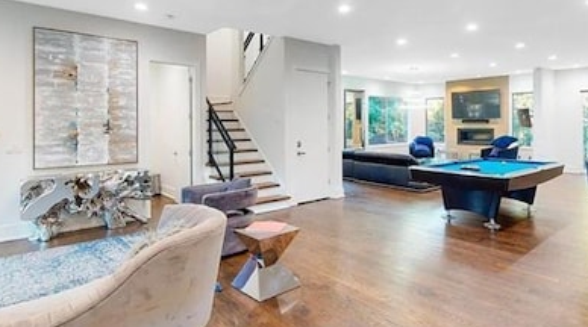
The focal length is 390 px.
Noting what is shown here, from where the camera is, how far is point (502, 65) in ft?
32.5

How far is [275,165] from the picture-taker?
7076 mm

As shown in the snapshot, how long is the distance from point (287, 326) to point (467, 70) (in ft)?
33.7

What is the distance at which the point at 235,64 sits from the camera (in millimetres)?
8474

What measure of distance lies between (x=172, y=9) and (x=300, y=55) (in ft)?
8.10

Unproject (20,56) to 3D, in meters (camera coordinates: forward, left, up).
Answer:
(5.03, 3.42, 1.36)

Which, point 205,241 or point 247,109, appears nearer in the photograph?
point 205,241

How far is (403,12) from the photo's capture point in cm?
523

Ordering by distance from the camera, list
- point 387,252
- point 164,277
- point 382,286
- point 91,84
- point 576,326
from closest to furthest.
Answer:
point 164,277, point 576,326, point 382,286, point 387,252, point 91,84

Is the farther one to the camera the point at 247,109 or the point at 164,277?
the point at 247,109

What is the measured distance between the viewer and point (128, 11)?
5.26m

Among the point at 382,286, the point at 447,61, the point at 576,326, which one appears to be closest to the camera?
the point at 576,326

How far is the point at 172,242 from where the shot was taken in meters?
2.06

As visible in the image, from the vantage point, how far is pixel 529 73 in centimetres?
1093

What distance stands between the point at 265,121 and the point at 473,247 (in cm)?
420

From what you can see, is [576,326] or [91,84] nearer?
[576,326]

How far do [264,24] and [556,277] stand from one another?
16.2 ft

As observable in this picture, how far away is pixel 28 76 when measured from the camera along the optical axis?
508cm

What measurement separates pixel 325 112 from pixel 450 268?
166 inches

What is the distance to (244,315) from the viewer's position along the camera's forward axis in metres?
3.06

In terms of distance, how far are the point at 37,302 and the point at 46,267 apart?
6.57 feet

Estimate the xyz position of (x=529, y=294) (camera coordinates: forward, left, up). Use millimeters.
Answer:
(3212, -1972, -1082)

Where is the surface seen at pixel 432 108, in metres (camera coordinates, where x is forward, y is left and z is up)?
(14.20, -5.26, 2.11)
